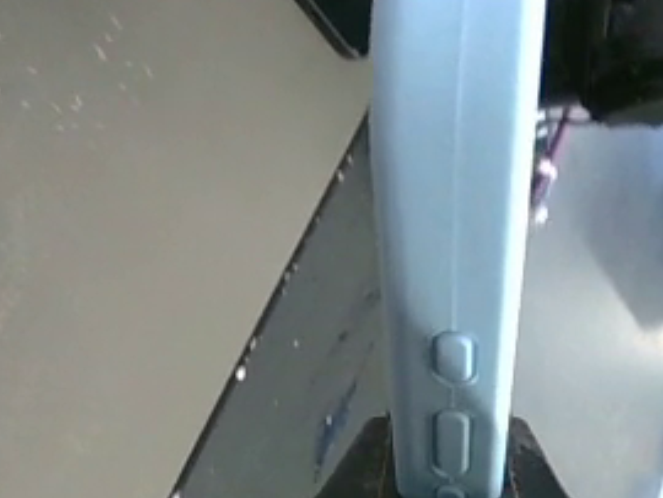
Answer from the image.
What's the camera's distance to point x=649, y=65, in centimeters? 40.8 cm.
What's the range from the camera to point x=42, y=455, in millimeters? 303 mm.
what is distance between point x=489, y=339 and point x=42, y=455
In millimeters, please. 249 mm.
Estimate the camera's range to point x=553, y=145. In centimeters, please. 58.7 cm.
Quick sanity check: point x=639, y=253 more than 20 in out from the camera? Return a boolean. True
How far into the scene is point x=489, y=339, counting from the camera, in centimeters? 8.2 cm.
